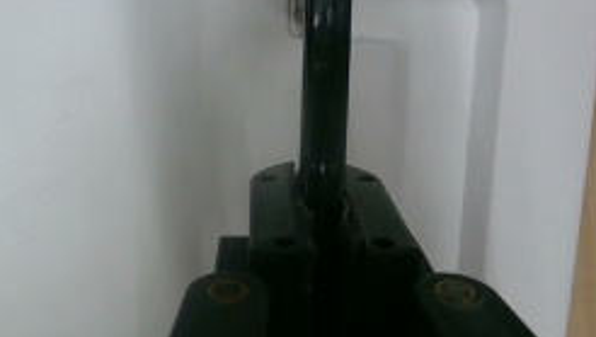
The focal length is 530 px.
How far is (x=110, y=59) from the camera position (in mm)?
174

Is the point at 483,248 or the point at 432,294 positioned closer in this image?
the point at 432,294

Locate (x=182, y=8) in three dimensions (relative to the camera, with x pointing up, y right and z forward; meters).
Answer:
(0.054, -0.039, 0.176)

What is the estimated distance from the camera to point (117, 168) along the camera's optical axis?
0.590 feet

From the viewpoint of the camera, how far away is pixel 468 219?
0.213 metres

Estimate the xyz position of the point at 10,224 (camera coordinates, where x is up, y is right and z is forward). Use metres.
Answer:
(-0.019, -0.100, 0.175)

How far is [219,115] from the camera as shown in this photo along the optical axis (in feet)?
0.606

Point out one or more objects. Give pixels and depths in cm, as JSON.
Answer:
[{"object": "lid", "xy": [86, 139], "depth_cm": 17.6}]

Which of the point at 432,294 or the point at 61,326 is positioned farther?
the point at 61,326

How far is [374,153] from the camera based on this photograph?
202 millimetres

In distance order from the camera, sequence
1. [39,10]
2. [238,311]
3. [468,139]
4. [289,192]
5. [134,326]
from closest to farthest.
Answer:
[238,311], [289,192], [39,10], [134,326], [468,139]

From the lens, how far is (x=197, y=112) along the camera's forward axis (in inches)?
7.20

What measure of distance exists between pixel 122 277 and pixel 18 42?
8.8 cm

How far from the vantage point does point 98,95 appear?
17.5 cm

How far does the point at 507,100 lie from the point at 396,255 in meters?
0.148

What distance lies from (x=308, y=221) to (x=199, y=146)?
0.104 meters

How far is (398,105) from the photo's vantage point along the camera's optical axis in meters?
0.202

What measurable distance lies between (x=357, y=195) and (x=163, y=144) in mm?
104
